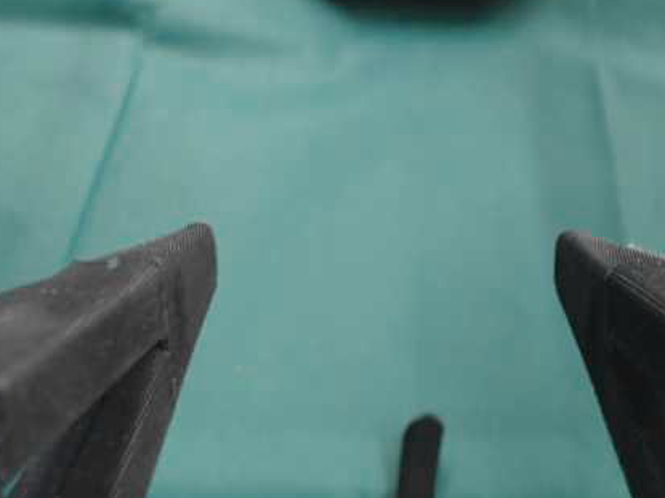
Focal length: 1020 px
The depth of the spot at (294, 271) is 42 cm.
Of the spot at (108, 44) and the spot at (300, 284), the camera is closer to the spot at (300, 284).
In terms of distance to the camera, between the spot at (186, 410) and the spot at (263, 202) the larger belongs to the spot at (263, 202).
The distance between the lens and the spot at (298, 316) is 40 cm.
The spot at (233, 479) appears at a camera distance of 35 cm.
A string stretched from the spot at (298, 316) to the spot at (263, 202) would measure 7 cm.
